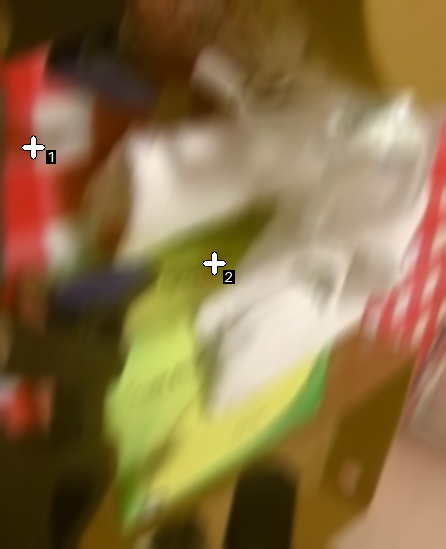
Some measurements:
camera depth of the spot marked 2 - 0.223m.
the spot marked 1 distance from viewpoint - 0.202m.
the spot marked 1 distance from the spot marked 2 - 0.089m.
